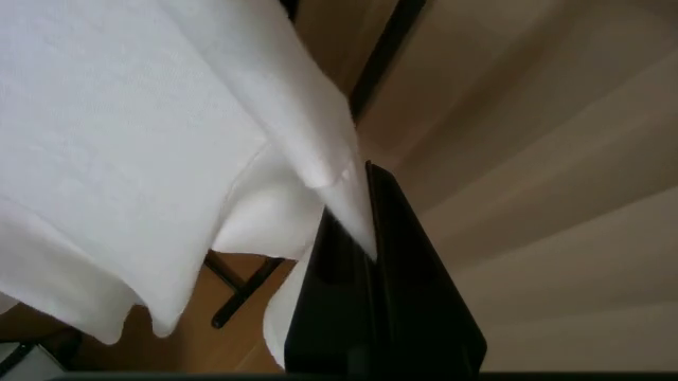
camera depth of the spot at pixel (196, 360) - 96 centimetres
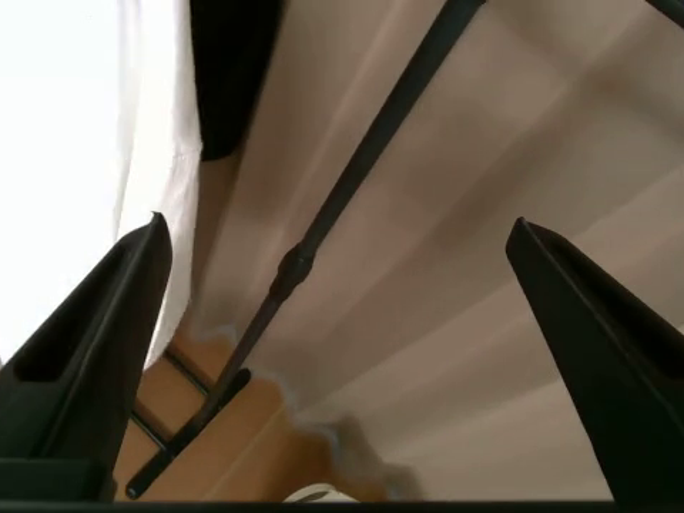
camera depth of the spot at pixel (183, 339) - 119 centimetres
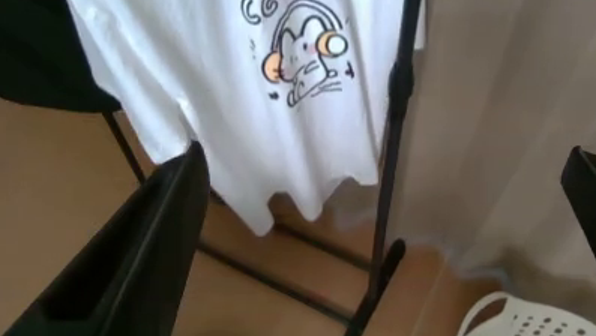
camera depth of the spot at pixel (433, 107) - 89 centimetres
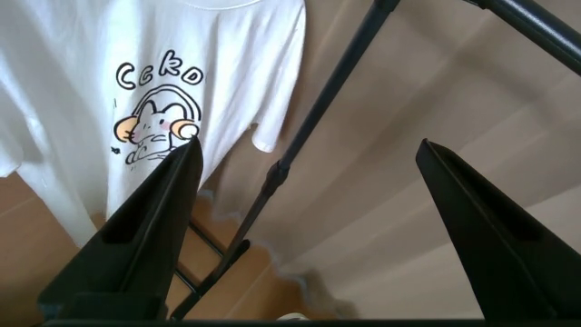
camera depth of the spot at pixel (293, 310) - 116 centimetres
